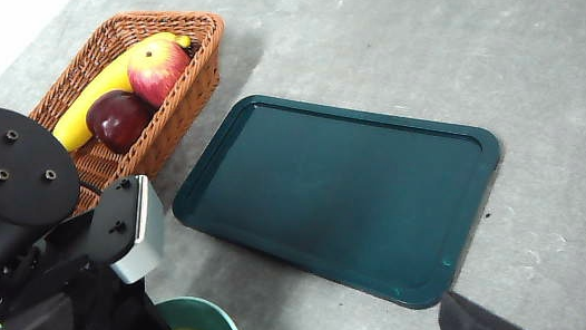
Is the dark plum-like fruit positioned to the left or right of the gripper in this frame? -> left
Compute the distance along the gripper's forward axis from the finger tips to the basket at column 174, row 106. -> 387 mm
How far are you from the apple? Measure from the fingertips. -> 438 mm
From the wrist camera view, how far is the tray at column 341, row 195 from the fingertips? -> 319 mm
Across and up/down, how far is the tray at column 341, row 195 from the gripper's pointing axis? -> right 74 mm, down 91 mm
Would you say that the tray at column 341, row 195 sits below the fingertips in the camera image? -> no
